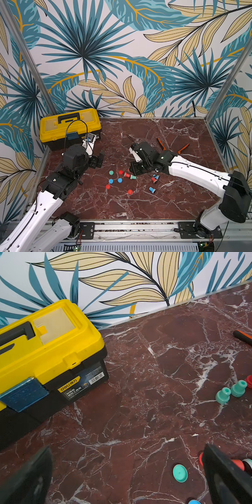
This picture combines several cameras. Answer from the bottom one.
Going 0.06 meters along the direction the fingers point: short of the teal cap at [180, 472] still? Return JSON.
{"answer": true}
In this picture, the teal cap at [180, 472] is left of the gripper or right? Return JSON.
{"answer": "right"}
